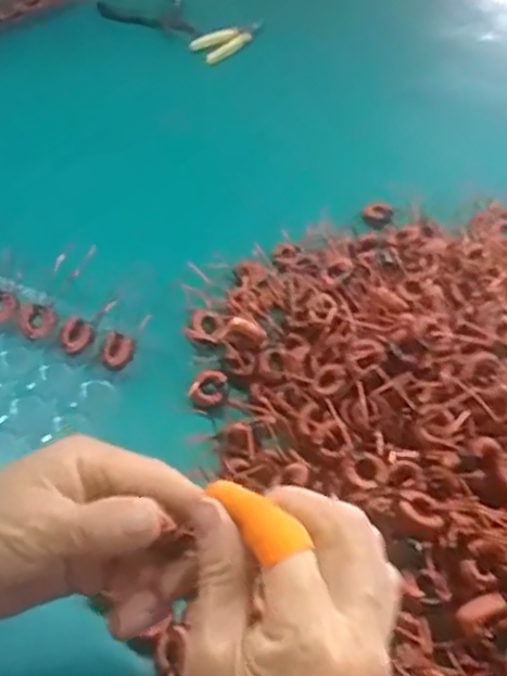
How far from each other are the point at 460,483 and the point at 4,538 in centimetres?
24.2

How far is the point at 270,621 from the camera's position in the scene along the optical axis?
261 mm

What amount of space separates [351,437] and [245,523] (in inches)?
7.41

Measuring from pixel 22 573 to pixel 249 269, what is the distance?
343 millimetres

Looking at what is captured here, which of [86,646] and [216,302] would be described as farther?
[216,302]

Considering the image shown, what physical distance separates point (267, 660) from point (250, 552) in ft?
0.129

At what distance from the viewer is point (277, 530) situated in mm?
278

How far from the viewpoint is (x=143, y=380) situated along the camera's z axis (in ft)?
1.699

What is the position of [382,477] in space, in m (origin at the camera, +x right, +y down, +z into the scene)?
(0.072, 0.078, 0.434)

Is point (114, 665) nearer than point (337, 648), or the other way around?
point (337, 648)

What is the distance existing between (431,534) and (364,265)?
0.745ft

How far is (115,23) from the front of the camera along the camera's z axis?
93.4cm

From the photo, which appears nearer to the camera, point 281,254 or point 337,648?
point 337,648

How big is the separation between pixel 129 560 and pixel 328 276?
0.288 meters

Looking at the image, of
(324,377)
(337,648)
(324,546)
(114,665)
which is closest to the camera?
(337,648)

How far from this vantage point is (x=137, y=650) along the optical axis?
15.63 inches

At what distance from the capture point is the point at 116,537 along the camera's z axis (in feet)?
0.991

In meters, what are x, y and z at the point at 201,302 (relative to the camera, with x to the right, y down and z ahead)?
(-0.041, -0.028, 0.584)

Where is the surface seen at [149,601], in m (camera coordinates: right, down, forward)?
(-0.043, 0.108, 0.311)

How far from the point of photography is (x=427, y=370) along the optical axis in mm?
461

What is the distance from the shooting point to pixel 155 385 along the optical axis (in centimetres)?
51.5

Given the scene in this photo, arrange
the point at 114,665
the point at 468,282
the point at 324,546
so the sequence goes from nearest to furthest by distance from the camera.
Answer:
the point at 324,546 → the point at 114,665 → the point at 468,282

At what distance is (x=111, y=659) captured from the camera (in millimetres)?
400
